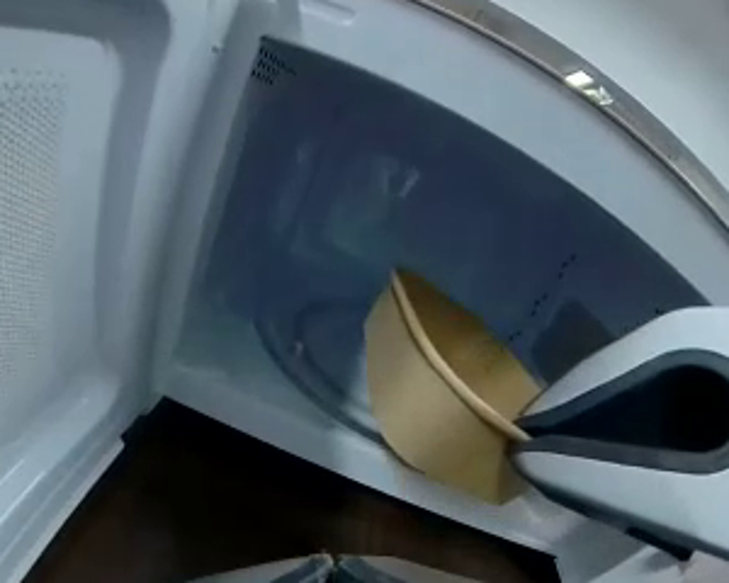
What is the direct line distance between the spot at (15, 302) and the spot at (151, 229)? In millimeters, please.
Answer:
They're about 62 millimeters apart.
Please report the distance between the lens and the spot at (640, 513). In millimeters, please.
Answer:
About 88 millimeters from the camera.
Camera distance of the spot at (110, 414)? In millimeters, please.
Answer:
148 millimeters.
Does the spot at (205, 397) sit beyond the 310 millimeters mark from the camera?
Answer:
no
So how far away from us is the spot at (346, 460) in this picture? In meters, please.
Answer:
0.211 meters or so.
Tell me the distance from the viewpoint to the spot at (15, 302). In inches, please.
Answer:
3.3 inches or so.
